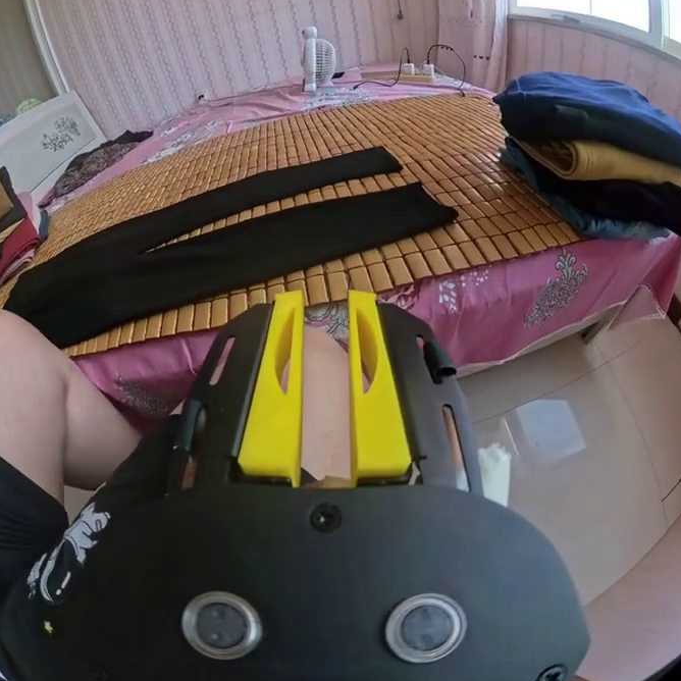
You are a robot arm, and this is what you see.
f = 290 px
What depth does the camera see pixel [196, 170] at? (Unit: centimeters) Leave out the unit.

66.9

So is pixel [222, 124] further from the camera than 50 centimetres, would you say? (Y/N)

Y.

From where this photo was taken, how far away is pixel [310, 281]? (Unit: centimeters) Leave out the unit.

36.4

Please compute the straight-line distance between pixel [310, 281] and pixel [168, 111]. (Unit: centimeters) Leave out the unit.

236.5

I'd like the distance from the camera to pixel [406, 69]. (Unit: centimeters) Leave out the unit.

97.1

